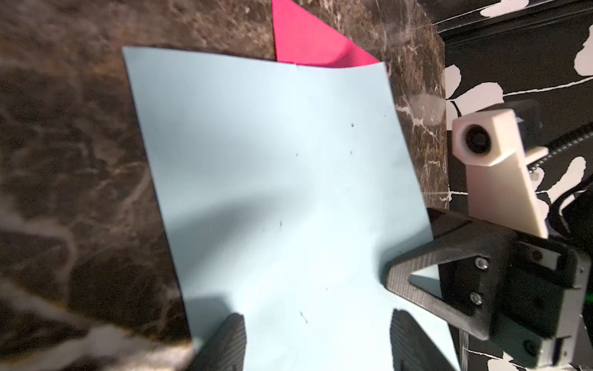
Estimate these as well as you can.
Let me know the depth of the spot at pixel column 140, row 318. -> Approx. 0.077 m
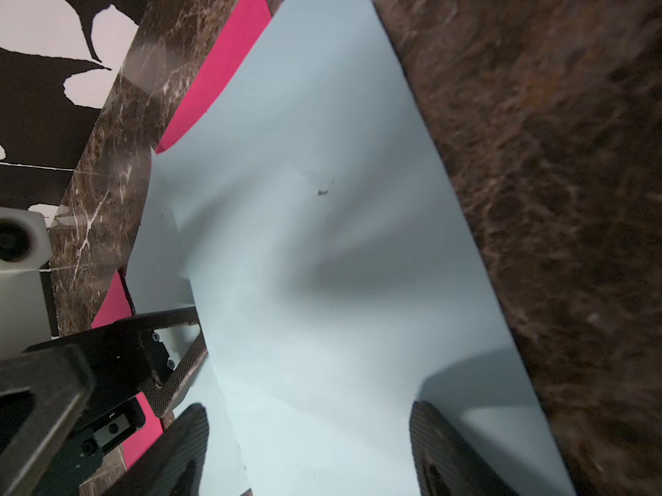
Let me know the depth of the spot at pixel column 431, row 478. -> Approx. 0.082 m
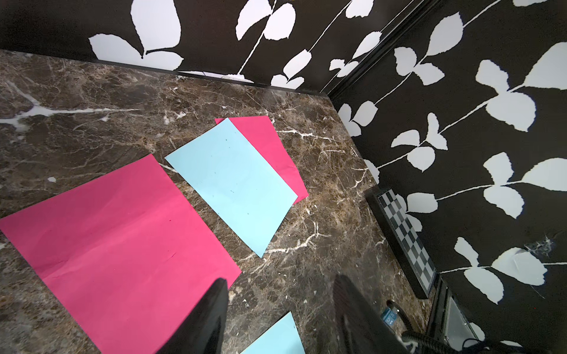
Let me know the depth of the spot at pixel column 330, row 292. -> Approx. 0.379 m
